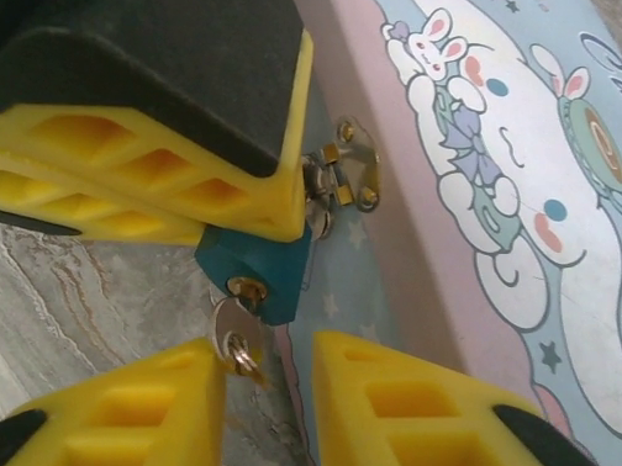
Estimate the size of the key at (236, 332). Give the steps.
Real size ≈ 1.3 cm
Endpoints: (234, 297), (239, 374)
Size in the image = √((239 - 234)² + (374 - 297)²) = 77 px
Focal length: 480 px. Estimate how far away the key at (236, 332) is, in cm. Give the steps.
Depth = focal length × real size / size in the image = 480 × 1.3 / 77 = 8.1 cm
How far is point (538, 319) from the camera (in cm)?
10.4
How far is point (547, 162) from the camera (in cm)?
12.7
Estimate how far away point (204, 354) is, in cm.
8.1
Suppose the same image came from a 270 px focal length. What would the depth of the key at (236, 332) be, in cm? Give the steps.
Depth = focal length × real size / size in the image = 270 × 1.3 / 77 = 4.6 cm
